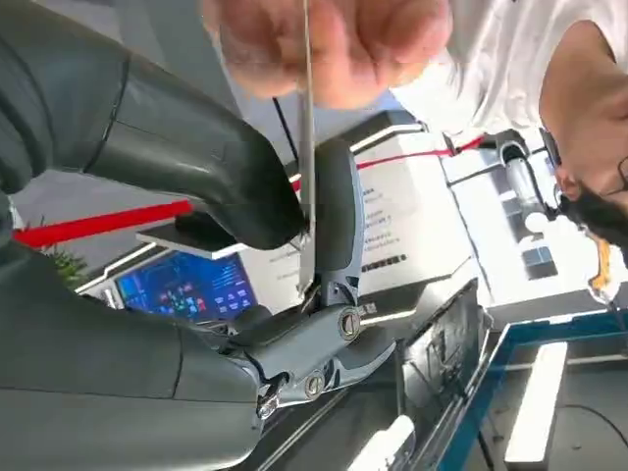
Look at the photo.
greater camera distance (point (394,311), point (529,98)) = Point (394,311).
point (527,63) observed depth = 625 mm.
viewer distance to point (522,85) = 641 mm.
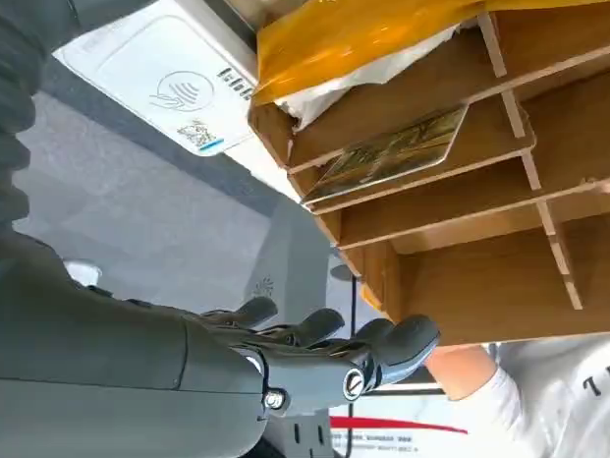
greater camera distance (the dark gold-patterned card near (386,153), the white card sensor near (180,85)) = The white card sensor.
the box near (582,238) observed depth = 224 mm.
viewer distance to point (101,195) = 1963 mm.
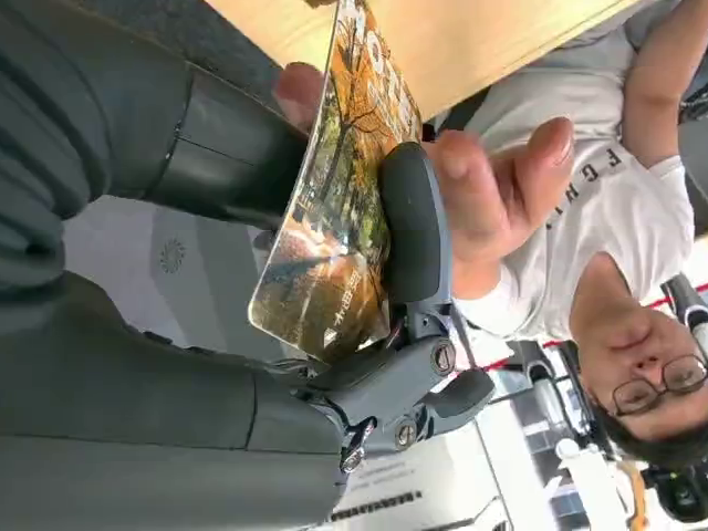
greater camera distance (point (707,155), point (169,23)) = Point (707,155).
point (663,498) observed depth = 1488 mm.
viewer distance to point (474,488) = 4704 mm.
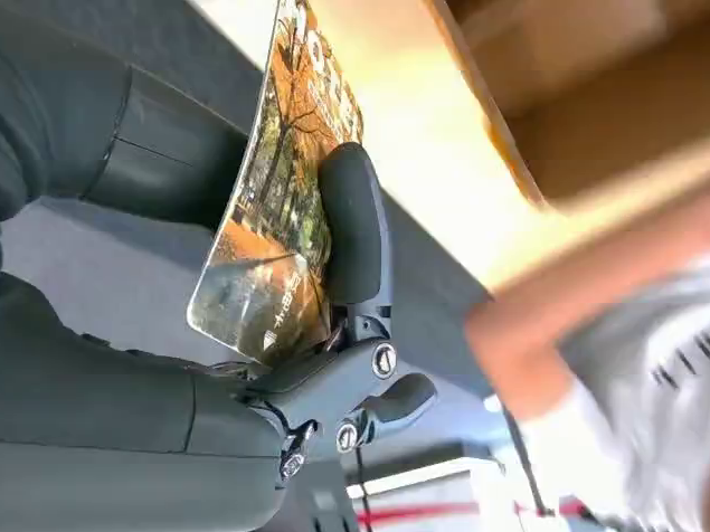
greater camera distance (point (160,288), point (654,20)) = Point (160,288).
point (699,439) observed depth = 646 mm.
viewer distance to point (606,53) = 220 mm.
